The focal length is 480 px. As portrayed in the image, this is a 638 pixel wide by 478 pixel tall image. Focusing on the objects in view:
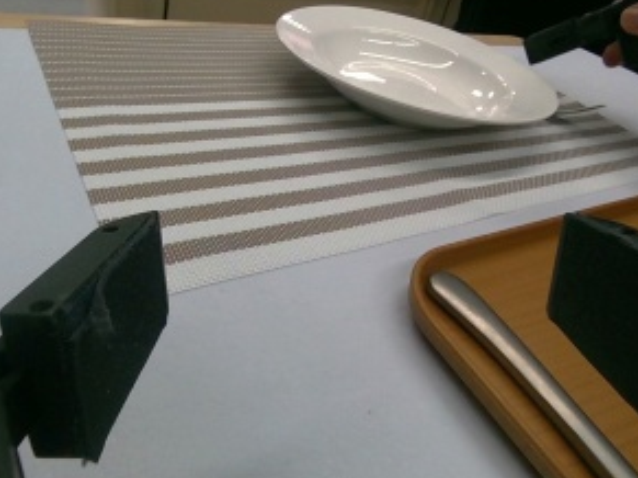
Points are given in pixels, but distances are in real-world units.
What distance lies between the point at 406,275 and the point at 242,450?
0.107 m

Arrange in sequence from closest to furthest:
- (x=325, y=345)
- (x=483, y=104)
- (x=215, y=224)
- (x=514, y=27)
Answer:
(x=325, y=345), (x=215, y=224), (x=483, y=104), (x=514, y=27)

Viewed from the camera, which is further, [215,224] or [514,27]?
[514,27]

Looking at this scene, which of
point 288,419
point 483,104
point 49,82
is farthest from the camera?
point 483,104

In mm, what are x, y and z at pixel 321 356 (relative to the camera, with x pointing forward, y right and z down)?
(169, 1, 41)

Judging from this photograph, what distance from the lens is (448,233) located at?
246 millimetres

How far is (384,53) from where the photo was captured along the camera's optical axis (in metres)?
0.410

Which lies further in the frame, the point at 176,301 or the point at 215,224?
the point at 215,224

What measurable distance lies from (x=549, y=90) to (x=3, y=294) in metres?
0.364

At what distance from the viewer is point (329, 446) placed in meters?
0.144

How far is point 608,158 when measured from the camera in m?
0.372

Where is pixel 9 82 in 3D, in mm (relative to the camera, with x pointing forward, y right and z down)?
(267, -180, -91)

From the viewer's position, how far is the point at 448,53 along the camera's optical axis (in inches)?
16.30

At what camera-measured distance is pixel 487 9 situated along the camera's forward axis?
1.501m

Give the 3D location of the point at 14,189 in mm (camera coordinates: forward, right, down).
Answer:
(199, -131, -21)

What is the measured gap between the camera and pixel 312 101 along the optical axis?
33.5 centimetres

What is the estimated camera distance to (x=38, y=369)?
63 mm

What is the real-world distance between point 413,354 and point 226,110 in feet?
0.640

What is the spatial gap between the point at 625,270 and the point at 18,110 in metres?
0.279

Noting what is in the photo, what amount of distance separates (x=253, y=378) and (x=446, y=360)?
6.8cm

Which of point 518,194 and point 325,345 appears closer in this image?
point 325,345

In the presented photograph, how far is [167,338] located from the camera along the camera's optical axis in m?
0.160

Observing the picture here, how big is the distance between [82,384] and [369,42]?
1.303ft
